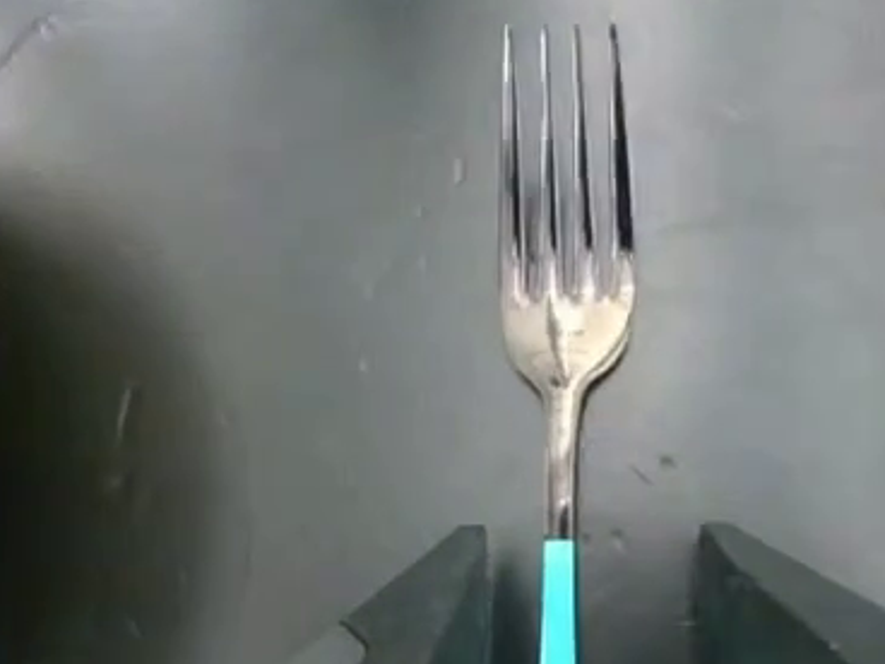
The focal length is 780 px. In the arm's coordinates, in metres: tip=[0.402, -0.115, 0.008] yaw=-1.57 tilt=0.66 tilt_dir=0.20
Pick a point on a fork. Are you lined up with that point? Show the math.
Fork: pixel (568, 289)
Going straight down, the gripper lands at: (592, 561)
Offset right in the image ~ -0.003 m
Offset up in the image ~ 0.044 m
Image right, in the arm's axes = (cos(yaw), sin(yaw)) = (cos(-1.57), sin(-1.57)) = (0.001, -1.000)
Image up, in the arm's axes = (-sin(yaw), cos(yaw)) = (1.000, 0.001)
Move = offset right * image right + offset up * image up = -0.003 * (0.001, -1.000) + 0.044 * (1.000, 0.001) = (0.044, 0.003) m
New position = tip + move = (0.402, -0.115) + (0.044, 0.003) = (0.446, -0.112) m
Distance to move = sqrt(0.044**2 + 0.003**2) = 0.044 m
Lined up (within 0.02 m)? 0.044 >= 0.02, so no
